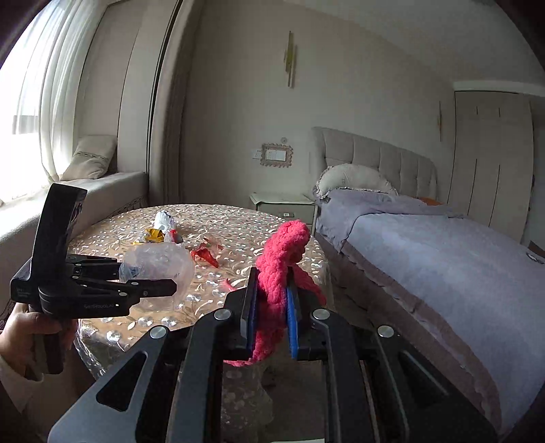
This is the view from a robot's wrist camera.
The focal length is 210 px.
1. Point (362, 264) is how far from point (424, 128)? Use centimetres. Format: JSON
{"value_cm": 227}
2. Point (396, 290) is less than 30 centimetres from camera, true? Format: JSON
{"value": false}
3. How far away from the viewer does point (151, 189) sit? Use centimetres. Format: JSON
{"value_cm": 113}
